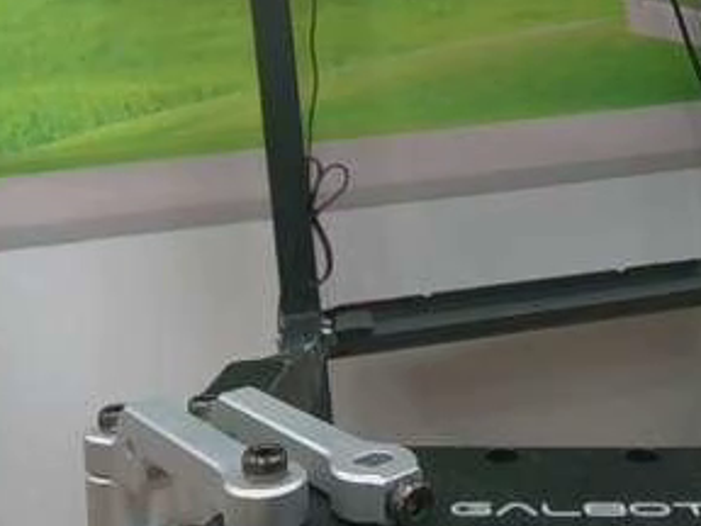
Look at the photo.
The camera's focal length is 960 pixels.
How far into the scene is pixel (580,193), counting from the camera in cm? 115.0cm.
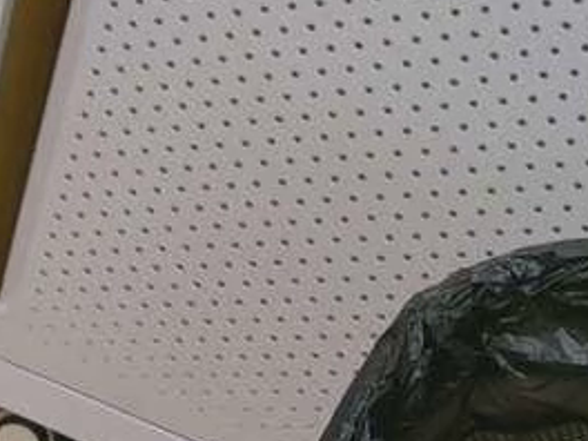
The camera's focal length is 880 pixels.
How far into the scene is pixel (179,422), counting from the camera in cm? 68.4cm.
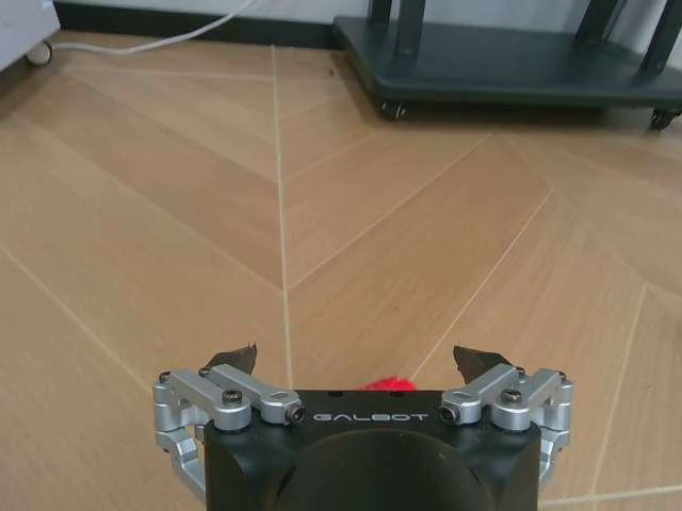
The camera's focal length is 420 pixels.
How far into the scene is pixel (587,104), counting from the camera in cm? 71.5cm.
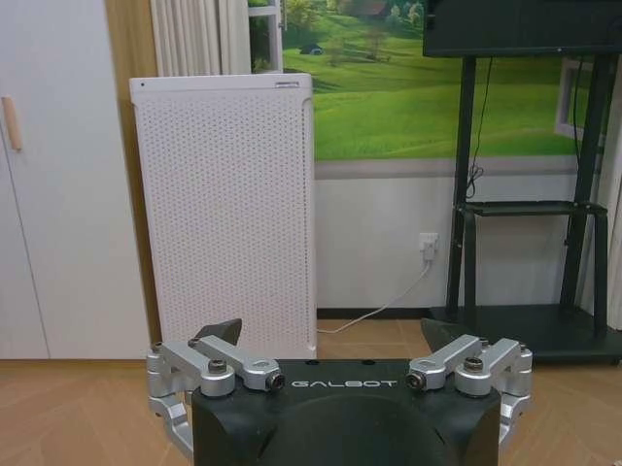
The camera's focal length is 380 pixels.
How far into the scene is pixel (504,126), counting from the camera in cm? 163.3cm.
